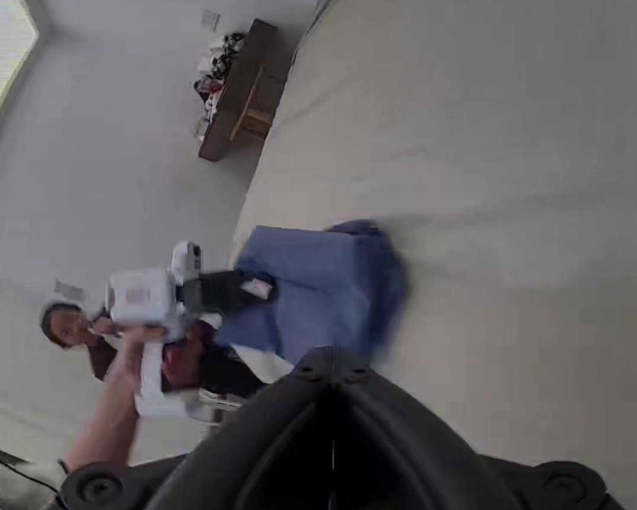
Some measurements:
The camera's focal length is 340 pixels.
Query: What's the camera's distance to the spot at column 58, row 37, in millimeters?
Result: 1732
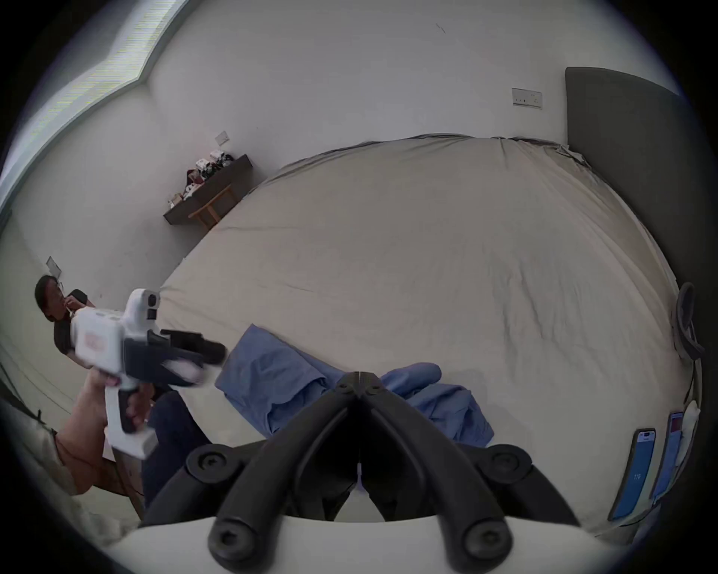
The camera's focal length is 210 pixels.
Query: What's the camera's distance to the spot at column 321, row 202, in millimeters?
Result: 714
